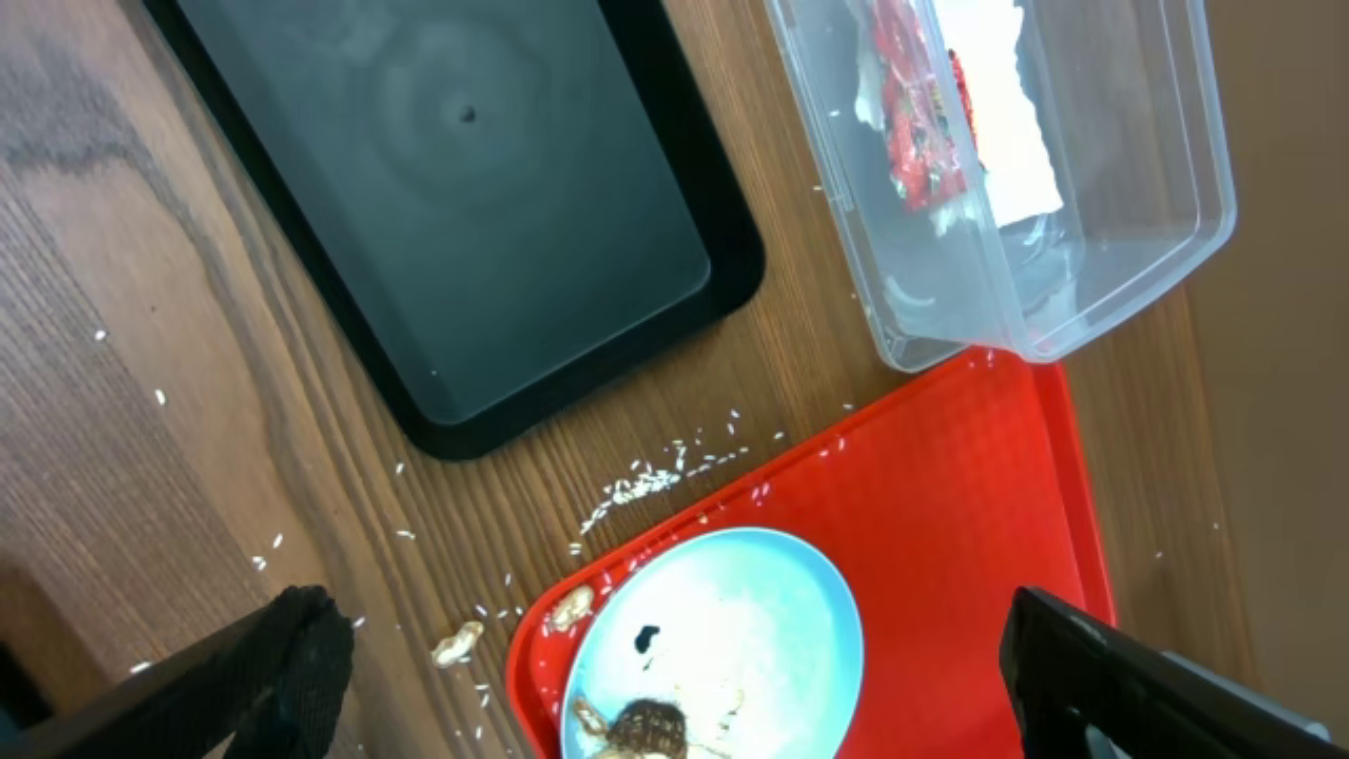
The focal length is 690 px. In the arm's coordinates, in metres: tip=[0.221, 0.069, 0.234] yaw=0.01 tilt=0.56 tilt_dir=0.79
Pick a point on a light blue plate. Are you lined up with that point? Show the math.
Light blue plate: pixel (743, 593)
Spot straight below the gripper: (455, 413)
Gap right in the picture ≈ 0.153 m
Gap up in the picture ≈ -0.108 m
Picture right, in the arm's axes = (cos(yaw), sin(yaw)) = (cos(0.01), sin(0.01)) = (1.000, 0.010)
Picture up, in the arm's axes = (-sin(yaw), cos(yaw)) = (-0.010, 1.000)
Move = gap right · picture right + gap up · picture up = 0.153 · (1.000, 0.010) + (-0.108) · (-0.010, 1.000) = (0.154, -0.106) m
Goal = tip + move = (0.221, 0.069) + (0.154, -0.106) = (0.375, -0.037) m
Distance to move = √(0.154² + (-0.106)²) = 0.187 m
Lined up (within 0.02 m)? 0.187 ≥ 0.02, so no
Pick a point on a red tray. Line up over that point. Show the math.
Red tray: pixel (934, 494)
Spot straight below the gripper: (455, 413)
Gap right in the picture ≈ 0.299 m
Gap up in the picture ≈ -0.065 m
Picture right, in the arm's axes = (cos(yaw), sin(yaw)) = (cos(0.01), sin(0.01)) = (1.000, 0.010)
Picture up, in the arm's axes = (-sin(yaw), cos(yaw)) = (-0.010, 1.000)
Move = gap right · picture right + gap up · picture up = 0.299 · (1.000, 0.010) + (-0.065) · (-0.010, 1.000) = (0.300, -0.062) m
Goal = tip + move = (0.221, 0.069) + (0.300, -0.062) = (0.521, 0.007) m
Distance to move = √(0.300² + (-0.062)²) = 0.306 m
Lined up already (within 0.02 m)? 0.306 ≥ 0.02, so no
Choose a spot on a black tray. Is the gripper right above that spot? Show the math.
Black tray: pixel (517, 262)
Spot straight below the gripper: (455, 413)
Gap right in the picture ≈ 0.029 m
Gap up in the picture ≈ 0.072 m
Picture right, in the arm's axes = (cos(yaw), sin(yaw)) = (cos(0.01), sin(0.01)) = (1.000, 0.010)
Picture up, in the arm's axes = (-sin(yaw), cos(yaw)) = (-0.010, 1.000)
Move = gap right · picture right + gap up · picture up = 0.029 · (1.000, 0.010) + 0.072 · (-0.010, 1.000) = (0.028, 0.072) m
Goal = tip + move = (0.221, 0.069) + (0.028, 0.072) = (0.249, 0.141) m
Distance to move = √(0.028² + 0.072²) = 0.077 m
Lined up (within 0.02 m)? 0.077 ≥ 0.02, so no
